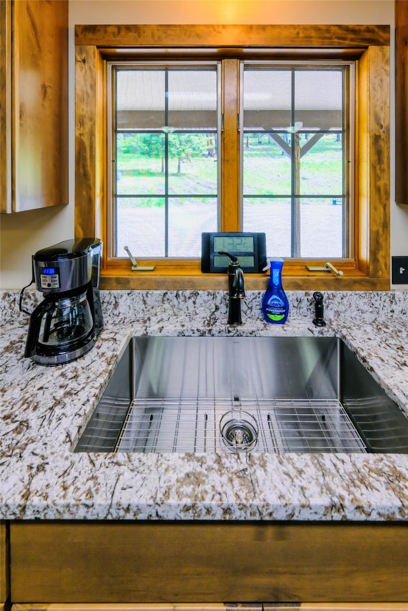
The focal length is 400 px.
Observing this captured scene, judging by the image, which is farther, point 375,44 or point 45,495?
point 375,44

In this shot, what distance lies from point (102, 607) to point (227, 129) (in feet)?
5.14

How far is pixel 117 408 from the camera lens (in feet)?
3.71

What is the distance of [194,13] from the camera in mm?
1514

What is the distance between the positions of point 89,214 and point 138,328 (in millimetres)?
523

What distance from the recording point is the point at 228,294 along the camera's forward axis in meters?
1.45

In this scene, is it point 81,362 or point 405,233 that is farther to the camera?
point 405,233

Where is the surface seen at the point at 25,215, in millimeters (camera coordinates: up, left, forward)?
(359, 711, 1572)

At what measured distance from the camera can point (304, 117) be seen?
5.40ft

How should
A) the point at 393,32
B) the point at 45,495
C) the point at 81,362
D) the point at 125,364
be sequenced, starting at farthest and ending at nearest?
the point at 393,32
the point at 125,364
the point at 81,362
the point at 45,495

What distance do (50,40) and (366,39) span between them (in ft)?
3.78

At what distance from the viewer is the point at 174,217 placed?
1690mm

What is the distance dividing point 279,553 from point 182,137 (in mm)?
1529

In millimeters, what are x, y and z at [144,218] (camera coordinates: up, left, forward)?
(374, 256, 1698)

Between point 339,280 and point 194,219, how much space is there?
65cm

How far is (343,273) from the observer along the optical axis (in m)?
1.60

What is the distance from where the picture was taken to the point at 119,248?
1.70 metres

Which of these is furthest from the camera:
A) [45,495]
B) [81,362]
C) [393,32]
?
[393,32]

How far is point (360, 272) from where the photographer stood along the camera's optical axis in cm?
161

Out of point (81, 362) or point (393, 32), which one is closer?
point (81, 362)

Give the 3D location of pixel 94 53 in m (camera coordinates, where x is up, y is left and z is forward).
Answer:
(0.96, 0.42, 1.51)

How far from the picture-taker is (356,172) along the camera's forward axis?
64.9 inches

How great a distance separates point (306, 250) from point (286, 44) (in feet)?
2.60
